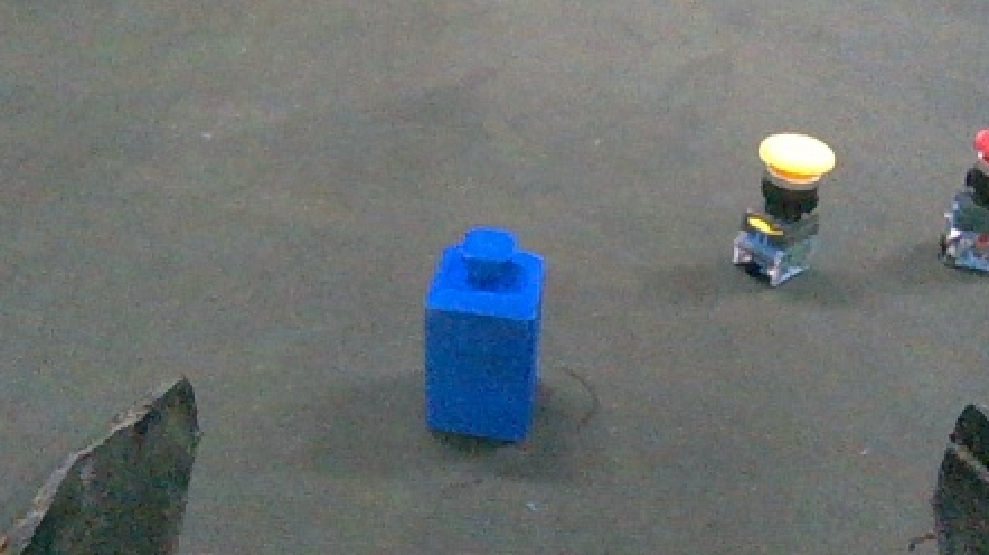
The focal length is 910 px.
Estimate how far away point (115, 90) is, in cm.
72.6
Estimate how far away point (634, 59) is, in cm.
82.7
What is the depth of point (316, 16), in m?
0.893
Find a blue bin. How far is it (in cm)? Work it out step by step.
Position in the image: (484, 296)
Endpoints: (426, 329), (537, 337)
Apparent span = √((537 - 426)² + (337 - 329)²) = 111 px
Real span ≈ 4.6 cm
Depth = focal length · real span / apparent span = 910 · 4.6 / 111 = 37.7 cm
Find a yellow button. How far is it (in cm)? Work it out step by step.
Position in the image: (797, 157)
Endpoints: (761, 158), (833, 158)
Apparent span = 833 - 761 = 72 px
Real span ≈ 3.7 cm
Depth = focal length · real span / apparent span = 910 · 3.7 / 72 = 46.8 cm
